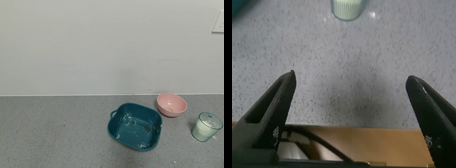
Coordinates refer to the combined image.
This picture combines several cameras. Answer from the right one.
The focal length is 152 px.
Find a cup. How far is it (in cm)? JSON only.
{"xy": [349, 8], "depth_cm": 30.4}
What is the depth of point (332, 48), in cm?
31.7
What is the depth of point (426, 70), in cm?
30.7
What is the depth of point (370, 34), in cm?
33.0
